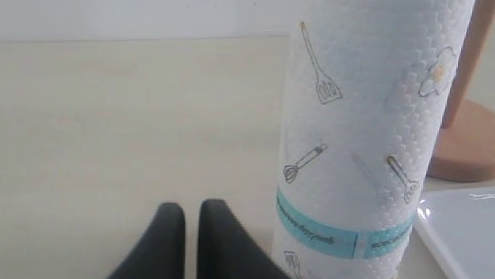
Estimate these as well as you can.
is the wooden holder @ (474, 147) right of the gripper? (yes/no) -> yes
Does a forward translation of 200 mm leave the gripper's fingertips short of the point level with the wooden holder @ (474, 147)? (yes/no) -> yes
